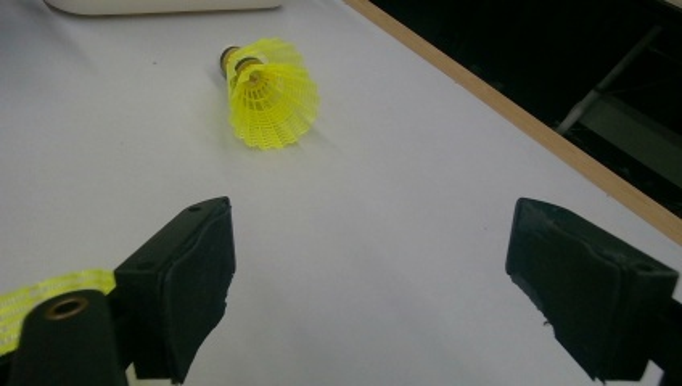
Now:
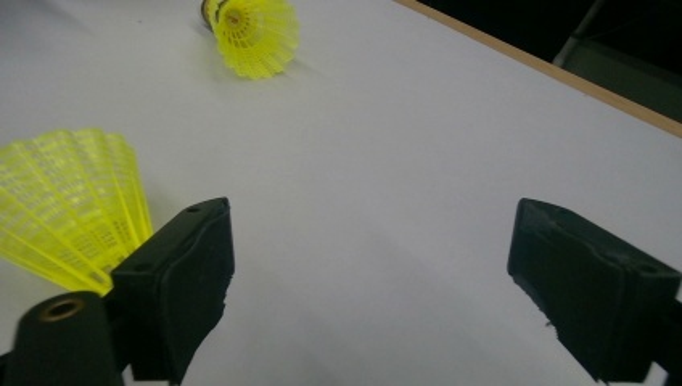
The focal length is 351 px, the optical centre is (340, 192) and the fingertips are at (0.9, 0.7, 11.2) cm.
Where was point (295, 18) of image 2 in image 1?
[316, 92]
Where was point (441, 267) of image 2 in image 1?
out of view
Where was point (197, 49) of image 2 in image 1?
[208, 102]
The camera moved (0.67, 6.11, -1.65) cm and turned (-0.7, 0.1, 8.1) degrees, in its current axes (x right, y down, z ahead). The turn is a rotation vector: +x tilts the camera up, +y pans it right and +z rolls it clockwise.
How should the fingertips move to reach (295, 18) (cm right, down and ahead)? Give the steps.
Match in image 1: (316, 92)
Lens distortion: small
With the camera's turn undone = (316, 92) rotated by (0.7, -0.1, -8.1) degrees = (301, 92)
Parallax in y = 92 - 18 = 74 px
Pixels from centre = 92 - 192 = -100 px
Depth = (focal length * move down - pixels from centre * move ahead) / parallax = (351 * 6.11 - (-100) * (-1.65)) / 74 = (2144.61 - 165) / 74 = 1979.61 / 74 = 26.8 cm
Right of the camera = (x - centre x) * depth / focal length = (295 - 340) * 26.8 / 351 = -3.4 cm
Down from the camera = (y - centre y) * depth / focal length = (18 - 192) * 26.8 / 351 = -13.3 cm
From the fingertips = (right, down, depth) - fingertips = (-3.4, -13.3, 26.8) - (0.9, 0.7, 11.2) = (-4.3, -14.0, 15.6) cm
Is that point where the fingertips would close? no
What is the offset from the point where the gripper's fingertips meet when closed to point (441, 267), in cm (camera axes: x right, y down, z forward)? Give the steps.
Match in image 1: out of view, so can't triangulate
Depth ~ 18.5 cm
Right of the camera = (x - centre x) * depth / focal length = (441 - 340) * 18.5 / 351 = 5.3 cm
Down from the camera = (y - centre y) * depth / focal length = (267 - 192) * 18.5 / 351 = 4.0 cm
From the fingertips = (right, down, depth) - fingertips = (5.3, 4.0, 18.5) - (0.9, 0.7, 11.2) = (4.4, 3.3, 7.3) cm
Is that point where the fingertips would close? no
